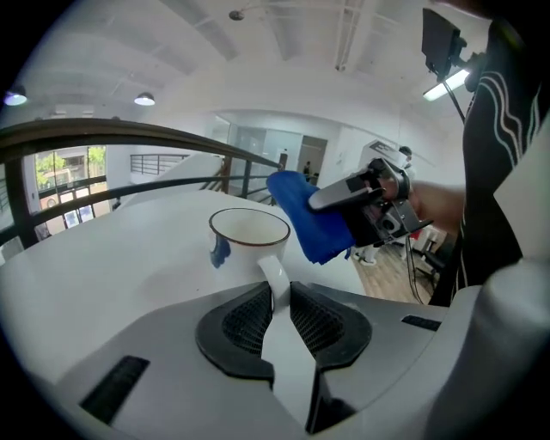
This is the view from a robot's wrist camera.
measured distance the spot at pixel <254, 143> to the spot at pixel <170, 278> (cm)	495
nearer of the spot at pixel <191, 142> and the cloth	cloth
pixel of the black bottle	Can't see any black bottle.
